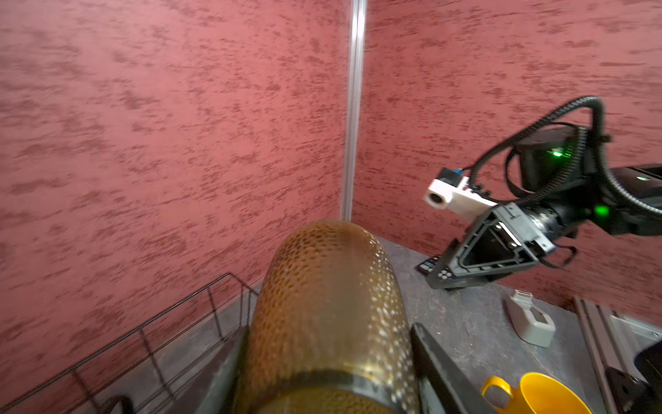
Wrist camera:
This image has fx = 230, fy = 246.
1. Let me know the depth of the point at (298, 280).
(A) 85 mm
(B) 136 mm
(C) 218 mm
(A)
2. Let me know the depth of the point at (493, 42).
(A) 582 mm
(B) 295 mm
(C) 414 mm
(A)
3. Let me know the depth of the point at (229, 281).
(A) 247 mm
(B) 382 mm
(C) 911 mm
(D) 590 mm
(D)
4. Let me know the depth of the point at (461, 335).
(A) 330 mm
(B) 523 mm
(B)
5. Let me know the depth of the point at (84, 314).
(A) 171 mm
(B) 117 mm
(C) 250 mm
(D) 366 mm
(D)
